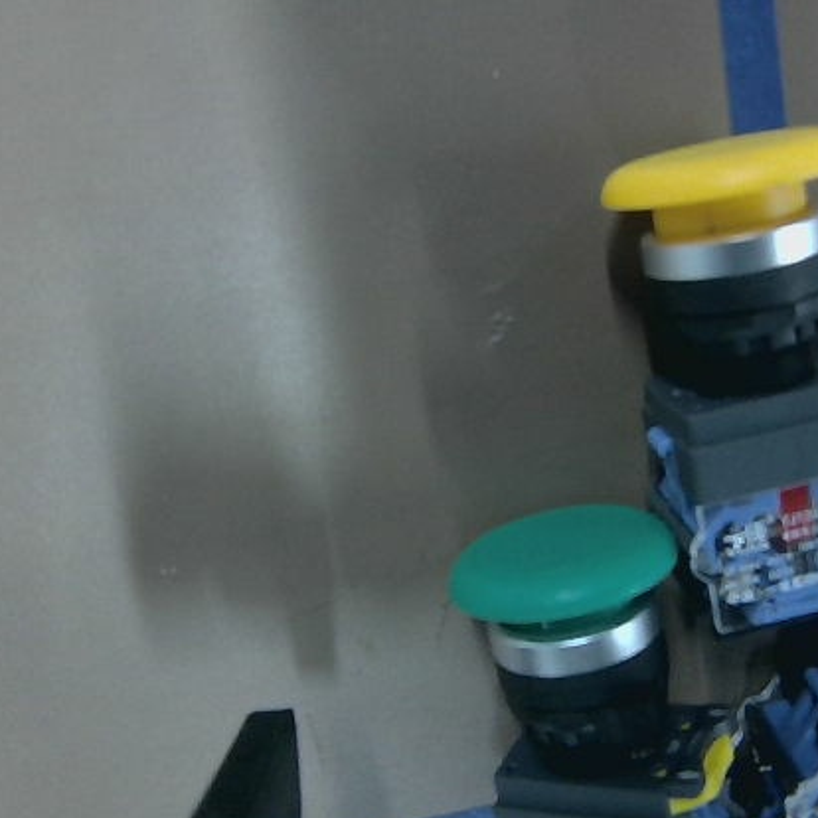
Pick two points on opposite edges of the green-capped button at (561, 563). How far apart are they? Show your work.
Real size ≈ 3.7 cm
Opposite edges: (451, 586), (672, 542)
Apparent size = √((672 − 451)² + (586 − 542)²) = 225 px
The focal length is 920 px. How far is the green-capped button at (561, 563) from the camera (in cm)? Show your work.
Depth = focal length × real size ÷ apparent size = 920 × 3.7 ÷ 225 = 15.1 cm
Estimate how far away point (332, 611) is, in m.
0.17
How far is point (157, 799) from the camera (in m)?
0.18
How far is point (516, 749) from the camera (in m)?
0.17
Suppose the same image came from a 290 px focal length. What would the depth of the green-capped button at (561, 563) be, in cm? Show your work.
Depth = focal length × real size ÷ apparent size = 290 × 3.7 ÷ 225 = 4.8 cm
